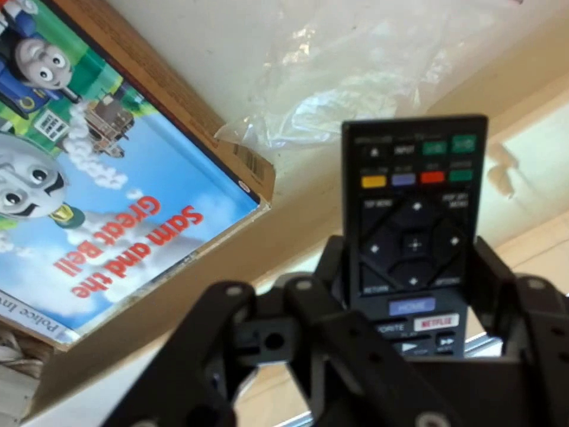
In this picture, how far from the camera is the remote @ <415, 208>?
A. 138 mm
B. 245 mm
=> A. 138 mm
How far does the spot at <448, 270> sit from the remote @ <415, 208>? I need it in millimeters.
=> 26 mm.
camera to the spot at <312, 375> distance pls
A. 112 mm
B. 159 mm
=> A. 112 mm
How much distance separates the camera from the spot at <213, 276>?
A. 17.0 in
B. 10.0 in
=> A. 17.0 in
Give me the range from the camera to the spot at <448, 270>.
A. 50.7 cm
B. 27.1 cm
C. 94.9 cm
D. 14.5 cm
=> D. 14.5 cm
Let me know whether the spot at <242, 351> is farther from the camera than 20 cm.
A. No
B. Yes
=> A. No
